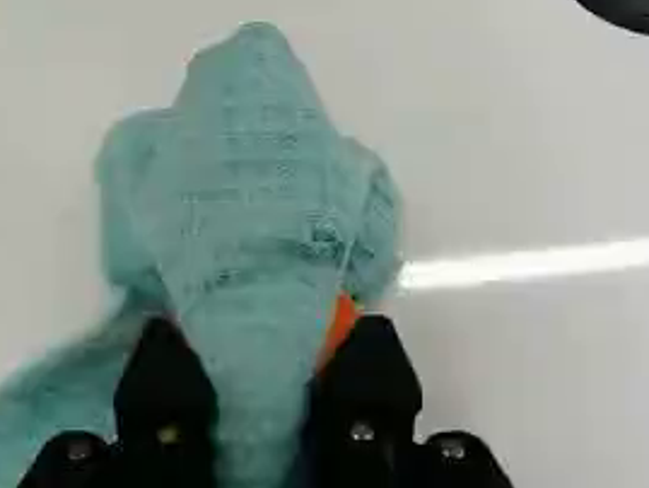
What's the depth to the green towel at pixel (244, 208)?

From the lens, the green towel at pixel (244, 208) is about 16.0 cm away.

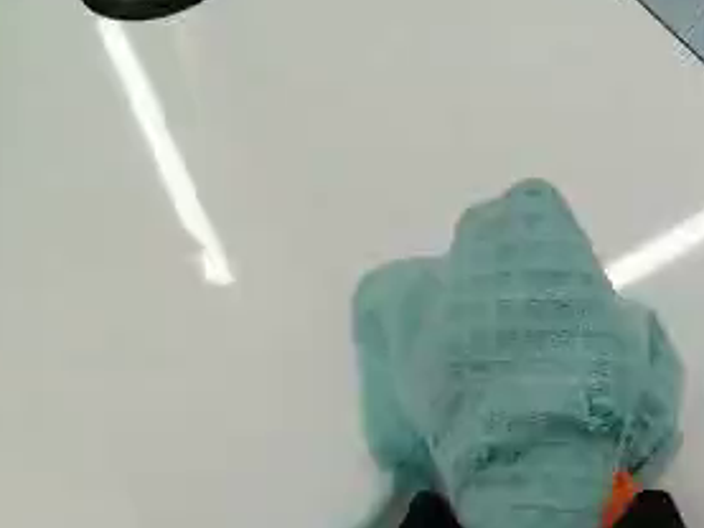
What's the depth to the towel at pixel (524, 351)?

From the lens, the towel at pixel (524, 351) is about 13.6 cm away.

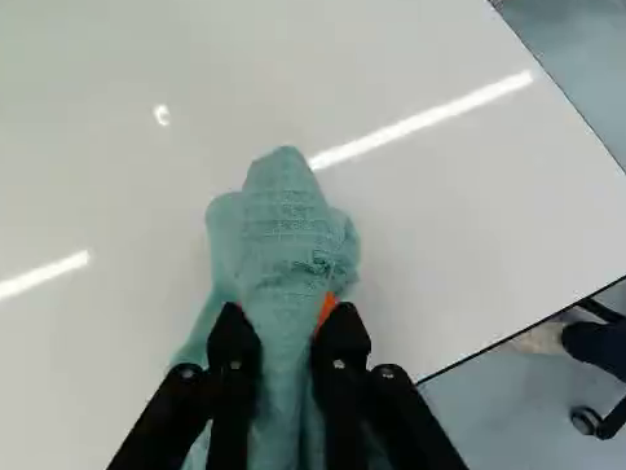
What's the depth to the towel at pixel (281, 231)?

From the lens, the towel at pixel (281, 231) is about 14.6 cm away.

